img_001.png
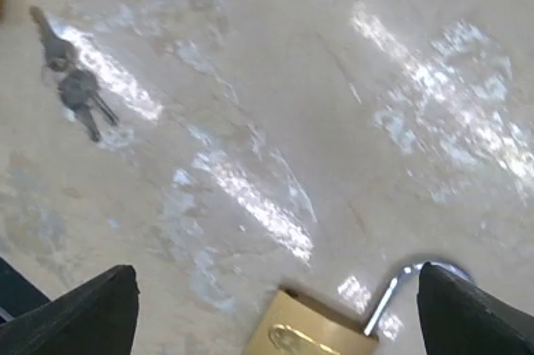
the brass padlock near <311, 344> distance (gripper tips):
17.5 cm.
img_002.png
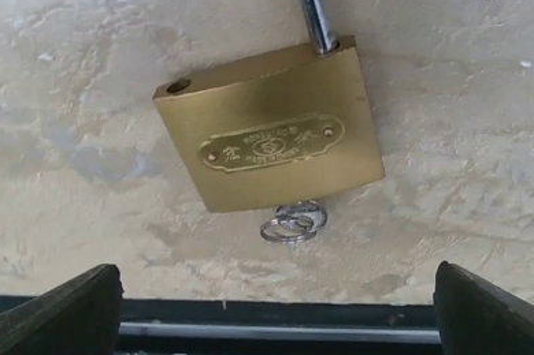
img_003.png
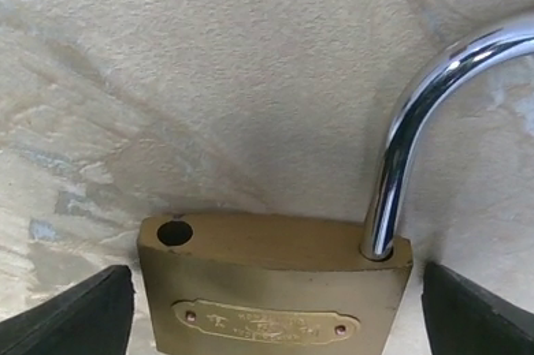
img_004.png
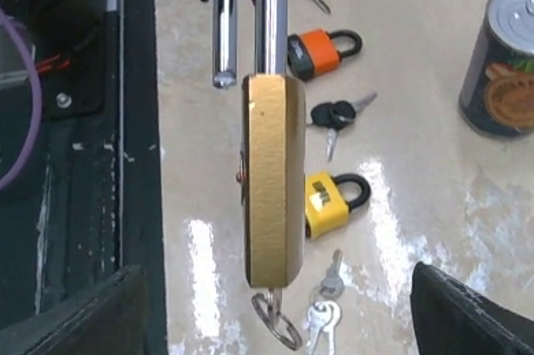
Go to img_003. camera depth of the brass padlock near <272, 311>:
13.7 cm.
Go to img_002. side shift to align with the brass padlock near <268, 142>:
Left 0.3 cm.
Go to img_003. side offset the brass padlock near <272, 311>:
Left 0.1 cm.
